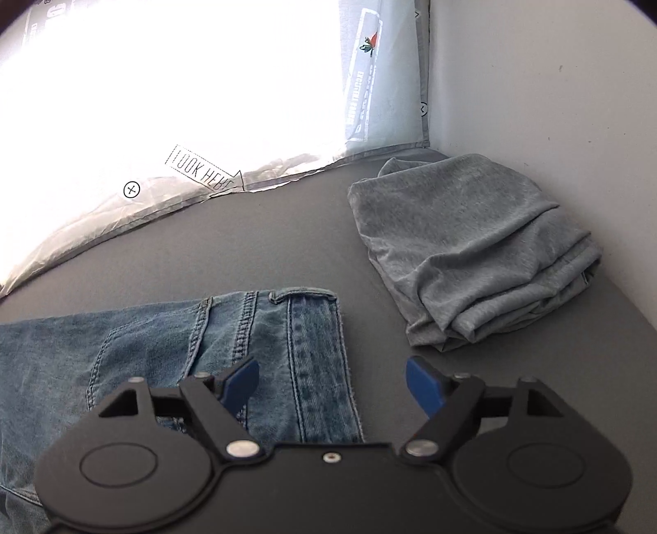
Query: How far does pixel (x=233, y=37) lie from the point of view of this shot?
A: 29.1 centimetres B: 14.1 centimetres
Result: A
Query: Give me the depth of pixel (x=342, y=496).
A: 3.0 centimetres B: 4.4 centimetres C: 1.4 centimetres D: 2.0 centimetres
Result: B
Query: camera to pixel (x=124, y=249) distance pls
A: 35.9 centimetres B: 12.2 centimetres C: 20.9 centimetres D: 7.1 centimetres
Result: A
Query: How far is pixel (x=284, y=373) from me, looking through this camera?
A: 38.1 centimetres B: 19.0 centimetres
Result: B
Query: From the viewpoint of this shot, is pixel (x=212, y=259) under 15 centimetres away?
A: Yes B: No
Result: B
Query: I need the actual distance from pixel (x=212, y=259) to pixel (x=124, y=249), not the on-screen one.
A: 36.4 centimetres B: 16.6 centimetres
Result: B
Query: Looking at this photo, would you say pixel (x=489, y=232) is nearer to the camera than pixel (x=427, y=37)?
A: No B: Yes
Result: B
